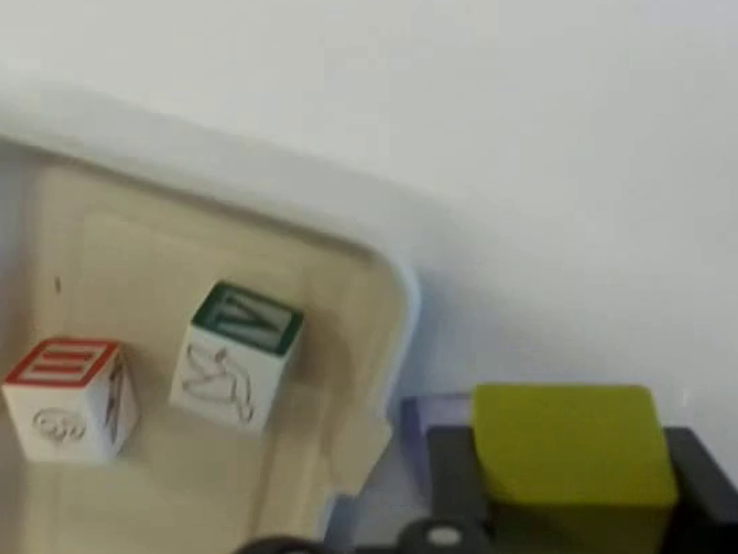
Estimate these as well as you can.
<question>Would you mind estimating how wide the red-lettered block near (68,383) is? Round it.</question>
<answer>4cm</answer>
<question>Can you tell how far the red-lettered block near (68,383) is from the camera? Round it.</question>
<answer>32cm</answer>
